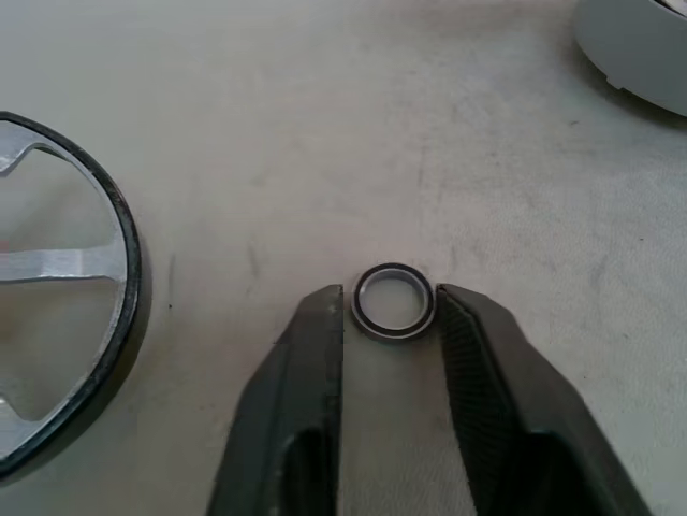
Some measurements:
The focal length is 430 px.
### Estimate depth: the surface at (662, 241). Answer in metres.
0.111 m

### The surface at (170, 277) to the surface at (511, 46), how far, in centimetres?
14.1 cm

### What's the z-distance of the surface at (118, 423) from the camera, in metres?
0.091 m

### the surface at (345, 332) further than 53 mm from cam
yes

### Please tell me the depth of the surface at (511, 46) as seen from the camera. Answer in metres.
0.153 m

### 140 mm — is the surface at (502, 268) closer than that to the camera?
yes

